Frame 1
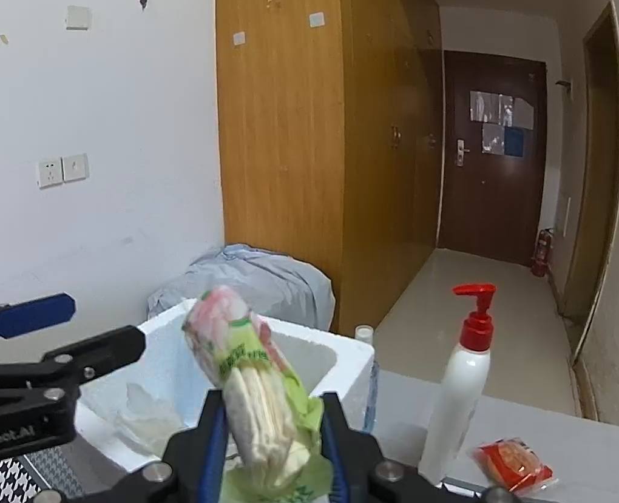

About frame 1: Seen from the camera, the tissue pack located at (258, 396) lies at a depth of 4 inches.
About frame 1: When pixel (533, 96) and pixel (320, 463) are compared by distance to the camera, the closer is pixel (320, 463).
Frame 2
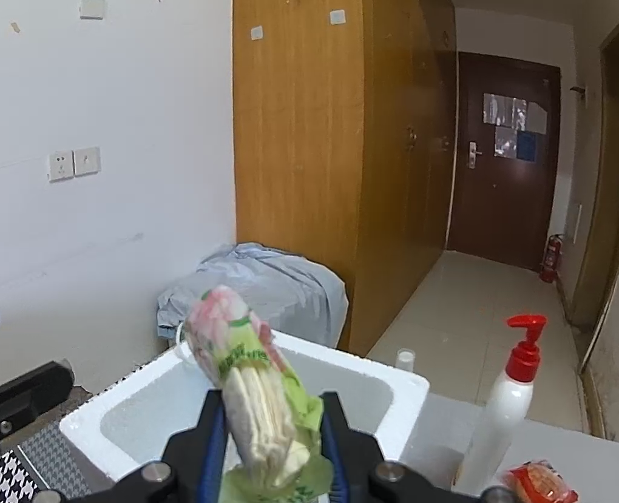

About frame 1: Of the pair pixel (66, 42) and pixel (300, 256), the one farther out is pixel (300, 256).
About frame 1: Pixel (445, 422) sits 11 inches from the camera.
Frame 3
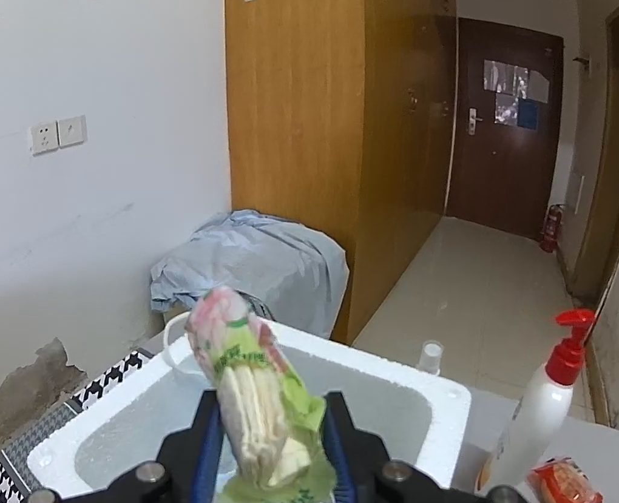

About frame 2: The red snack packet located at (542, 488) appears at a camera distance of 10 inches.
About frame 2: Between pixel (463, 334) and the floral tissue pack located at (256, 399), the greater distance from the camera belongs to pixel (463, 334).
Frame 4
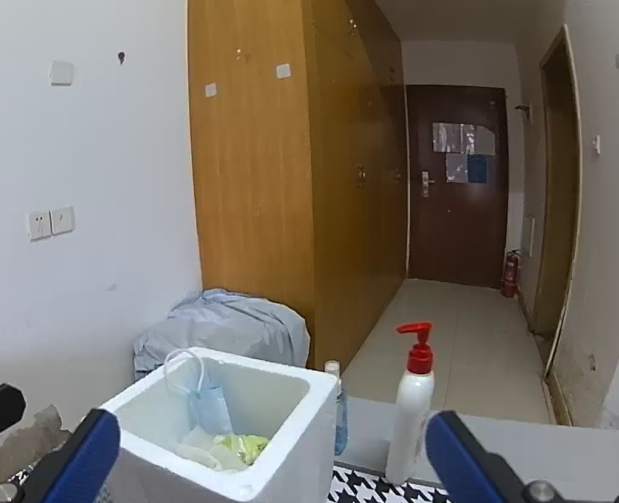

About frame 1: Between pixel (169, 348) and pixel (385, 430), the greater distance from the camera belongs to pixel (385, 430).
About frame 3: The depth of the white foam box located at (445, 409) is 7 inches.
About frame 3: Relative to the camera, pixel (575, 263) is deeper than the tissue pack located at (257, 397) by 85 inches.
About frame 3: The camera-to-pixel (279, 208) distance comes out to 60 inches.
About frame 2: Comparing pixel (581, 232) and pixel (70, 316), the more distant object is pixel (581, 232).
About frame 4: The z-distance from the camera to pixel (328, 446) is 13 inches.
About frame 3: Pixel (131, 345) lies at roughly 49 inches from the camera.
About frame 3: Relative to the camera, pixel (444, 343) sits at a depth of 67 inches.
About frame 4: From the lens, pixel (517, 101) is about 121 inches away.
